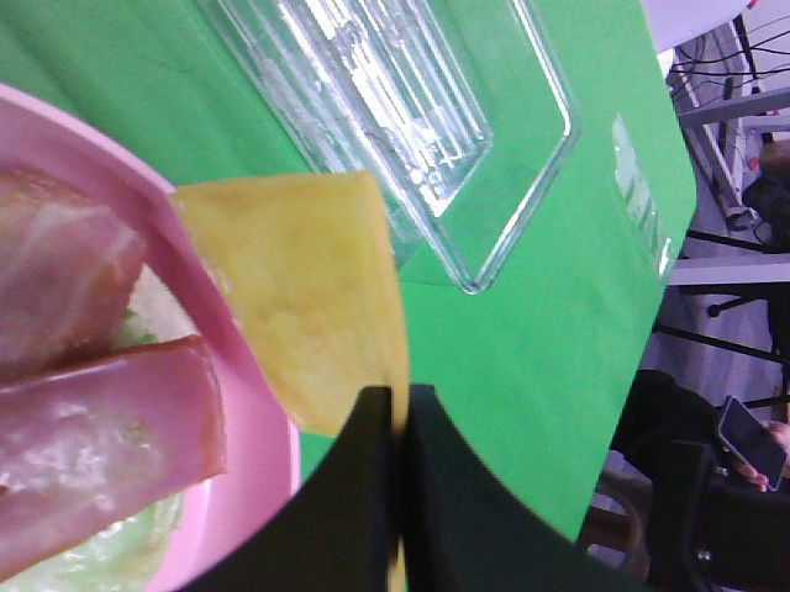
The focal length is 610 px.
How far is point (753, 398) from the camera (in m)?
3.041
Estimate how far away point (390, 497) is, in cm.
9.5
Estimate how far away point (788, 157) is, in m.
3.258
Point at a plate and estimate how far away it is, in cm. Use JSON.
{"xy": [42, 138], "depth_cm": 15.4}
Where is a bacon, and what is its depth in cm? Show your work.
Location: (72, 259)
Edge pixels: (72, 189), (72, 361)
Size in pixels = 361 − 189 = 172 px
Physical size ≈ 4.3 cm
Depth = focal length × physical size ÷ size in pixels = 610 × 4.3 ÷ 172 = 15.2 cm
